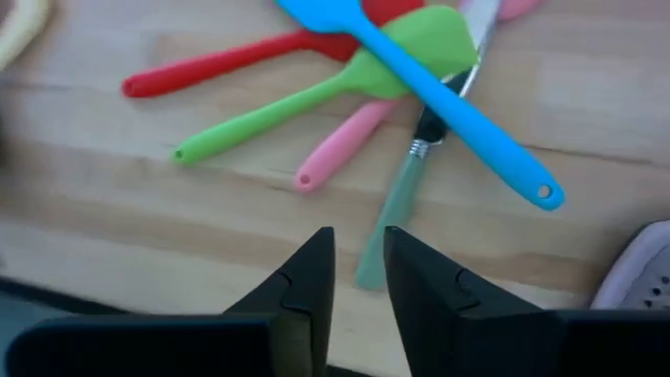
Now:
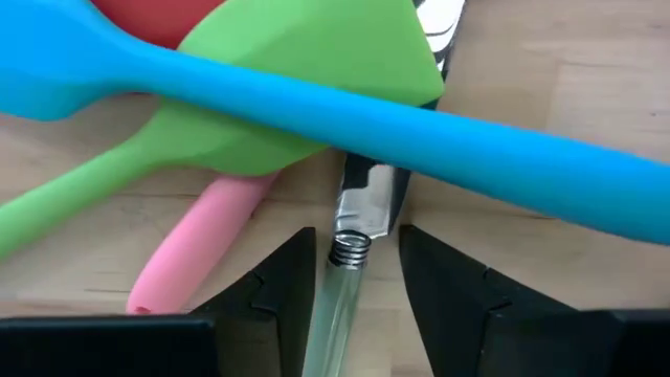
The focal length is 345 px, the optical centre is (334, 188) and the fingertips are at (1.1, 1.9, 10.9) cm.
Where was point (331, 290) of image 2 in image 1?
[407, 168]
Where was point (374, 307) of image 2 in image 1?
[430, 198]
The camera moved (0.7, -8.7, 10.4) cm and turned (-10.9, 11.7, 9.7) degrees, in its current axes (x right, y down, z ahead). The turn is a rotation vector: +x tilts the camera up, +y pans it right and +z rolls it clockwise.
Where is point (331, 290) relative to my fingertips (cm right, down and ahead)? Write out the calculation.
In image 1: (407, 168)
Lens distortion: small
Corrected for the turn = (407, 168) rotated by (10.9, -11.7, -9.7) degrees = (327, 95)
Parallax in y = 95 − 290 = -195 px
Pixels from centre = 95 − 188 = -93 px
Depth = (focal length × move down − pixels from centre × move ahead) ÷ parallax = (345 × (-8.7) − (-93) × 10.4) ÷ (-195) = (-3001.5 − (-967.2)) ÷ (-195) = -2034.3 ÷ (-195) = 10.4 cm
Right of the camera = (x − centre x) × depth ÷ focal length = (331 − 334) × 10.4 ÷ 345 = -0.1 cm
Down from the camera = (y − centre y) × depth ÷ focal length = (290 − 188) × 10.4 ÷ 345 = 3.1 cm
Offset = (right, down, depth) − fingertips = (-0.1, 3.1, 10.4) − (1.1, 1.9, 10.9) = (-1.2, 1.2, -0.5) cm
If I closed now, would that point be between the fingertips? yes
